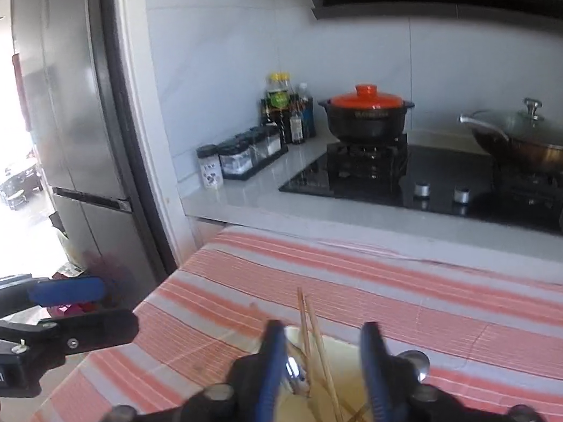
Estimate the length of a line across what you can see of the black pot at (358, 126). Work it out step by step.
Physical size ≈ 19.8 cm
Opposite edges: (327, 122), (404, 122)
Size in the image = 404 - 327 = 77 px
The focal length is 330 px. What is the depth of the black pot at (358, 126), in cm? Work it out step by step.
Distance from the camera = focal length × physical size / size in the image = 330 × 19.8 / 77 = 84.9 cm
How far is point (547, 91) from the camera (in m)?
0.774
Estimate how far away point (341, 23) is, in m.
0.940
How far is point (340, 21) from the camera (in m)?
0.936
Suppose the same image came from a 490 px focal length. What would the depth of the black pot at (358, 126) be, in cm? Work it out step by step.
Distance from the camera = focal length × physical size / size in the image = 490 × 19.8 / 77 = 126.0 cm
